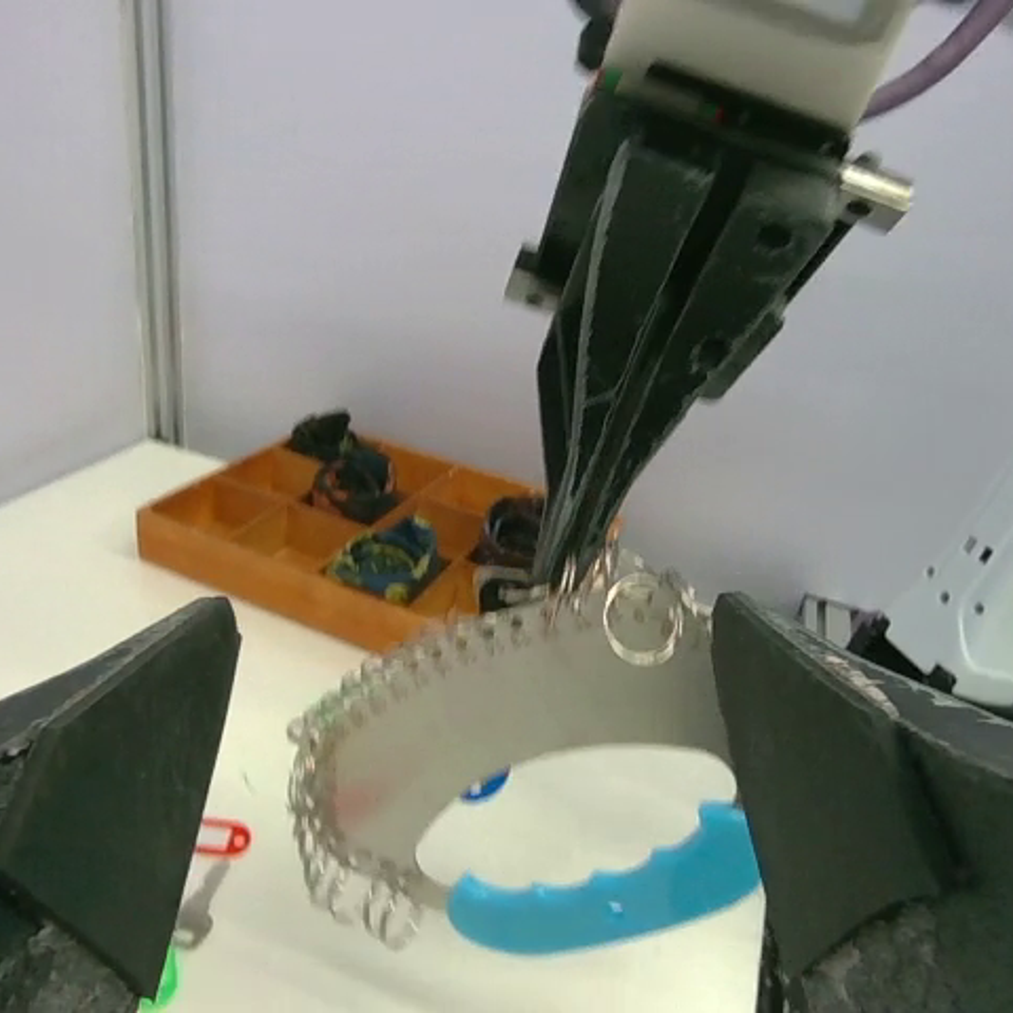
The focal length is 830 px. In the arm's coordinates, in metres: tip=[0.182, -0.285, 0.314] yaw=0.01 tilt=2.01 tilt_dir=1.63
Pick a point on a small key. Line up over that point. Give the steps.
Small key: pixel (197, 916)
Going straight down, the gripper lands: below the image
Error right in the image: about -0.112 m
Error up in the image: about 0.163 m
Image right, in the arm's axes = (cos(yaw), sin(yaw)) = (cos(0.01), sin(0.01)) = (1.000, 0.010)
Image up, in the arm's axes = (-sin(yaw), cos(yaw)) = (-0.010, 1.000)
Move = error right * image right + error up * image up = -0.112 * (1.000, 0.010) + 0.163 * (-0.010, 1.000) = (-0.114, 0.162) m
New position = tip + move = (0.182, -0.285) + (-0.114, 0.162) = (0.068, -0.123) m
Length of the move = sqrt((-0.114)^2 + 0.162^2) = 0.198 m
Lined up already (within 0.02 m)? 0.198 >= 0.02, so no
